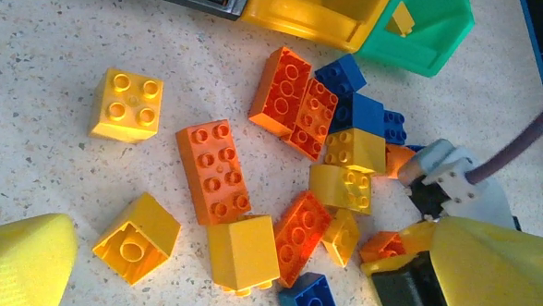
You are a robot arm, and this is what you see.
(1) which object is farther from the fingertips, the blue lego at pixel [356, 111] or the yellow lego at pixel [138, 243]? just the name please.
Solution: blue lego
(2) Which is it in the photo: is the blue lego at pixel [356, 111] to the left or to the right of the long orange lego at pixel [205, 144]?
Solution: right
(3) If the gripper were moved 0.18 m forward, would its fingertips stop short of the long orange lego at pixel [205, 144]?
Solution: no
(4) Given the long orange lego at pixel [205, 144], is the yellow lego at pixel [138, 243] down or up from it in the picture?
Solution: down
